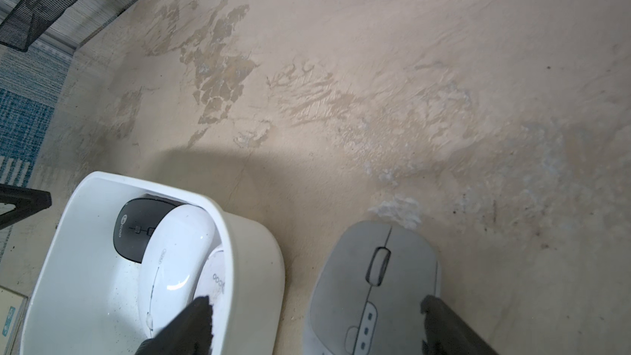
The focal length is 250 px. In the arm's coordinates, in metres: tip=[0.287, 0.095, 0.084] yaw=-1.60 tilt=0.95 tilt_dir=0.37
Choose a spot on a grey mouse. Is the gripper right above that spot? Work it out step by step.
Grey mouse: pixel (374, 297)
Spot straight below the gripper: (352, 306)
Offset right in the image ≈ 0.010 m
Offset up in the image ≈ 0.003 m
Image right, in the arm's axes = (cos(yaw), sin(yaw)) = (cos(-1.60), sin(-1.60)) = (-0.029, -1.000)
Image up, in the arm's axes = (-sin(yaw), cos(yaw)) = (1.000, -0.029)
Move = offset right · image right + offset up · image up = 0.010 · (-0.029, -1.000) + 0.003 · (1.000, -0.029) = (0.003, -0.010) m
New position = tip + move = (0.287, 0.095) + (0.003, -0.010) = (0.290, 0.085) m
Length of the move = √(0.003² + (-0.010)²) = 0.010 m
Lined up (within 0.02 m)? 0.010 < 0.02, so yes
